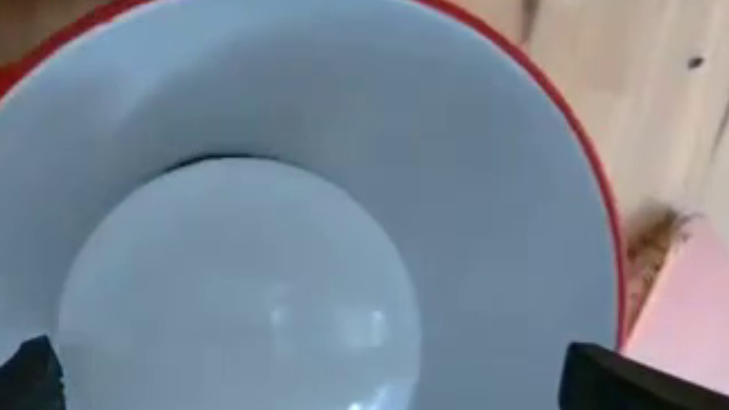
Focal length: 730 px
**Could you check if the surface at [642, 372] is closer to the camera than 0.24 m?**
yes

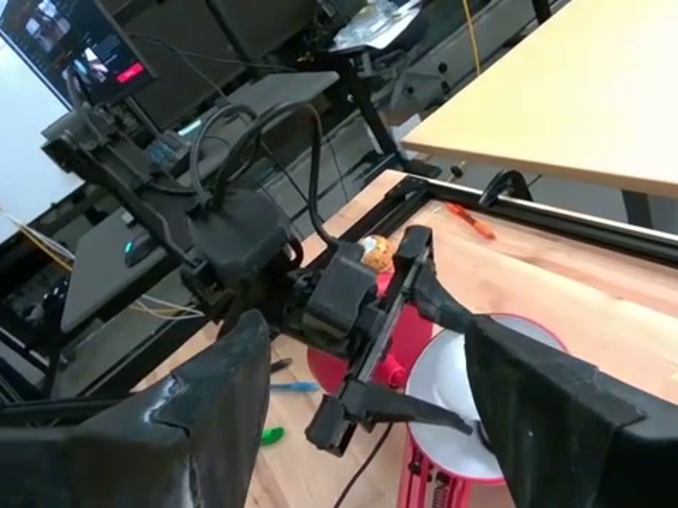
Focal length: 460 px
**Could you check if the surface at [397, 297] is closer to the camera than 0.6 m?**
yes

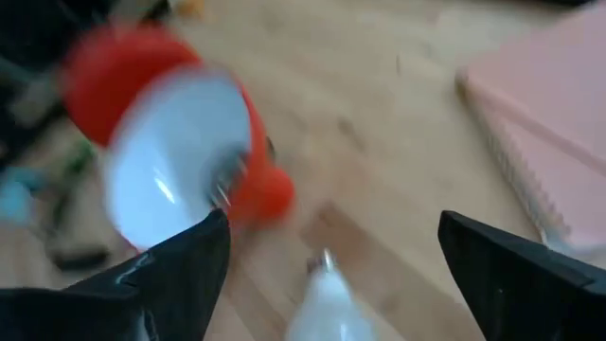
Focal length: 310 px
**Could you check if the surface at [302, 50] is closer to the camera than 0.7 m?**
yes

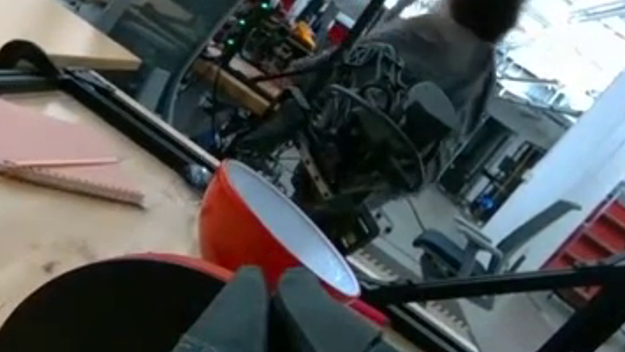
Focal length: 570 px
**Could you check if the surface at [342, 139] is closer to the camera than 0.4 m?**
no

